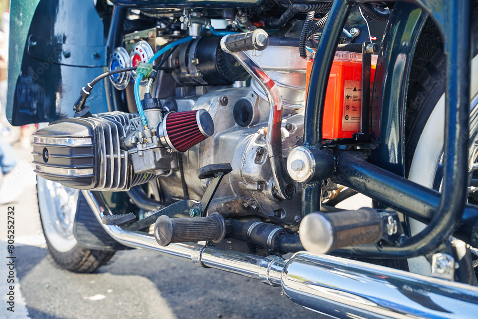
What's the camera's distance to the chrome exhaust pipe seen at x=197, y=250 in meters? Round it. about 1.3 m
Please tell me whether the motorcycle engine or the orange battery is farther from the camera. the motorcycle engine
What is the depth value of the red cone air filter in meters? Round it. about 1.3 m
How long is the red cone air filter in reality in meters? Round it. about 0.1 m
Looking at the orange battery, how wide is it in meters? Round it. about 0.1 m
